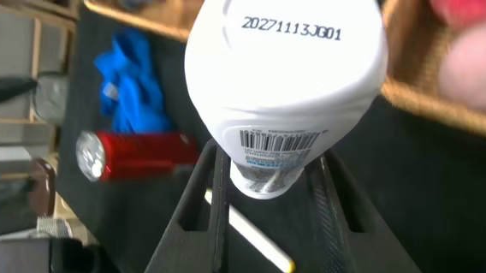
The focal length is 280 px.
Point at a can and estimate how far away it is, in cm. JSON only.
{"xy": [115, 155], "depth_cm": 29.9}
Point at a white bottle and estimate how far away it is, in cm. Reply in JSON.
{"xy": [287, 56], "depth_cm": 5.3}
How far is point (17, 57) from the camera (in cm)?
180.2
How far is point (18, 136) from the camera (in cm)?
215.1
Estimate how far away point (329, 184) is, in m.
0.090
